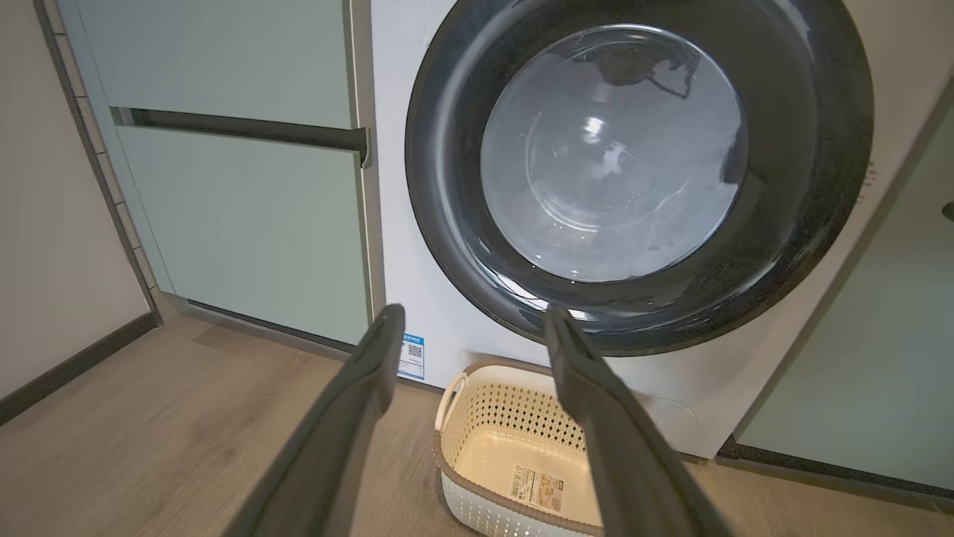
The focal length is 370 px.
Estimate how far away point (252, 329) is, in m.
0.897
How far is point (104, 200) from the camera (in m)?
0.724
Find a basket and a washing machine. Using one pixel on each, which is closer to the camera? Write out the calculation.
Basket: at (508, 437), depth ≈ 65.0 cm
Washing machine: at (624, 148), depth ≈ 42.6 cm
Comparison: 42.6 < 65.0
Closer: washing machine
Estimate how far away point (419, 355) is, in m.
0.688
